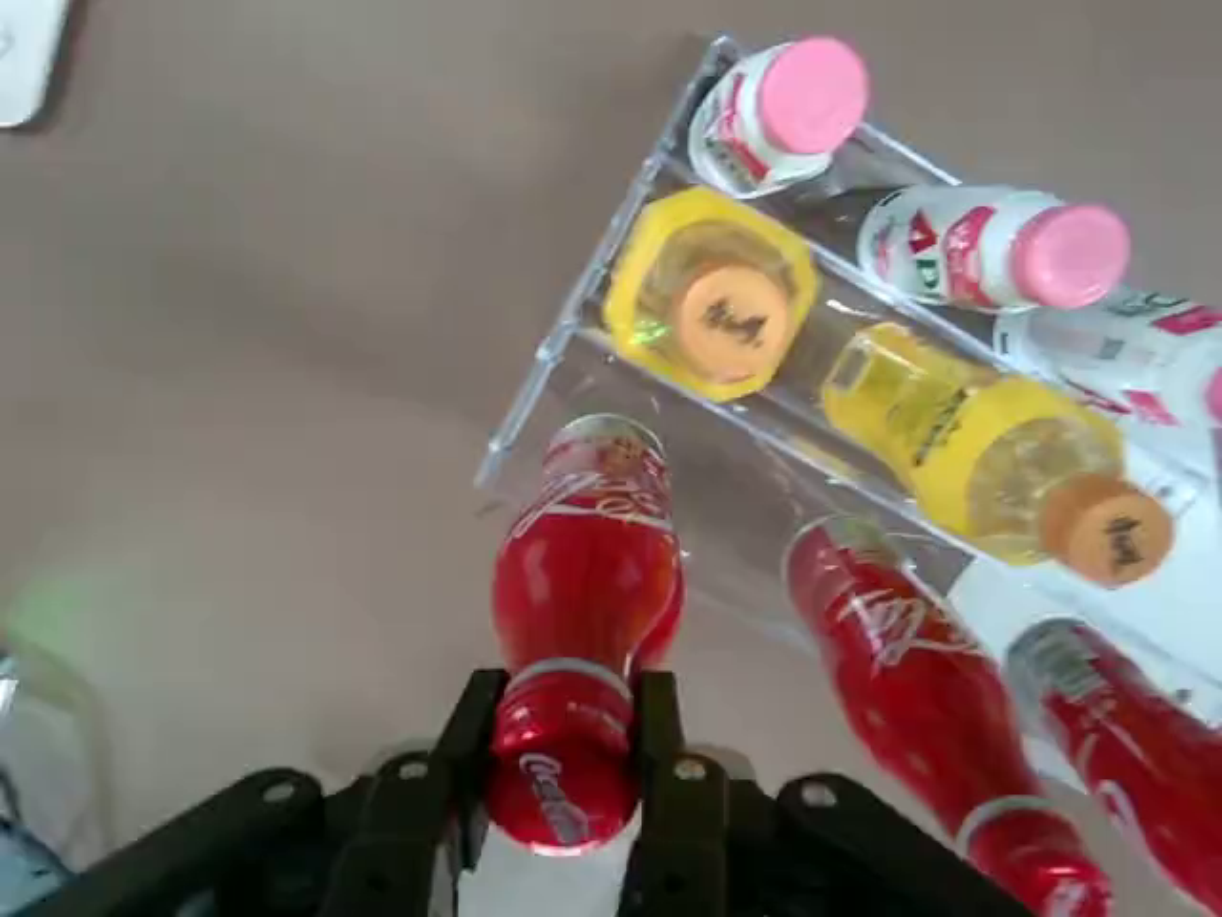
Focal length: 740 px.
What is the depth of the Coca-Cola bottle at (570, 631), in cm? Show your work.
Actual size ≈ 4.2 cm
Edge pixels: (496, 630), (674, 634)
Size in pixels = √((674 − 496)² + (634 − 630)²) = 178 px
Depth = focal length × actual size ÷ size in pixels = 740 × 4.2 ÷ 178 = 17.5 cm
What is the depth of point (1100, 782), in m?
0.290
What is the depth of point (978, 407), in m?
0.255
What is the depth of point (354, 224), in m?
0.481
